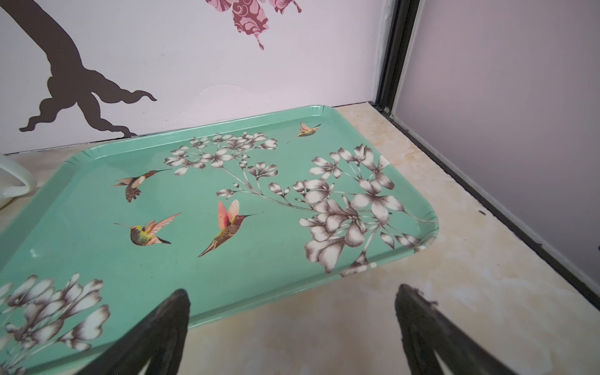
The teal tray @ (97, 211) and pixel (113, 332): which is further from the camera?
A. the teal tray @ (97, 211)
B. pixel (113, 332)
A.
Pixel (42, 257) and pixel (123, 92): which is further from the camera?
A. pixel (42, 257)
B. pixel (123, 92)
B.
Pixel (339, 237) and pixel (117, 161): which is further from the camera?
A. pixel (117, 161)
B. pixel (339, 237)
A.
